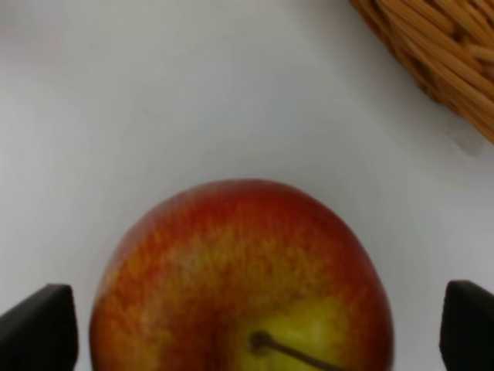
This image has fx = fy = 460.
the light orange-brown basket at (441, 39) horizontal side vs hand:
right
EE-frame delta to the red apple:
0.7 cm to the left / 2.0 cm up / 0.9 cm back
the light orange-brown basket height off gripper centerline, wrist view:
6.4 cm up
